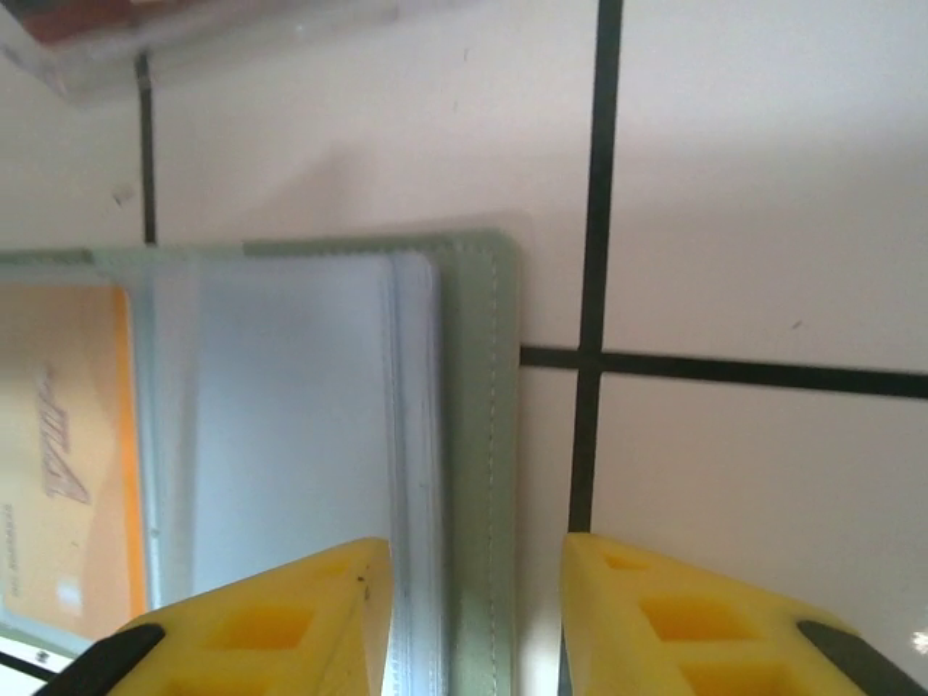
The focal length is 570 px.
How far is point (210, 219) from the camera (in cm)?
12.1
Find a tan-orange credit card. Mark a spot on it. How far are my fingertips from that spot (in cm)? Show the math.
Where the fingertips would meet: at (476, 565), depth: about 9.3 cm
Tan-orange credit card: at (73, 561), depth: about 13.9 cm
Forward = object depth - fingertip depth = 13.9 - 9.3 = 4.6 cm
Right of the fingertips: about -9.8 cm
Down from the fingertips: about 1.6 cm
Straight-line distance = sqrt(forward^2 + right^2 + down^2) = sqrt(4.6^2 + (-9.8)^2 + 1.6^2) = 10.9 cm
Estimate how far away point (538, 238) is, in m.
0.097
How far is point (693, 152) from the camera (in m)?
0.088
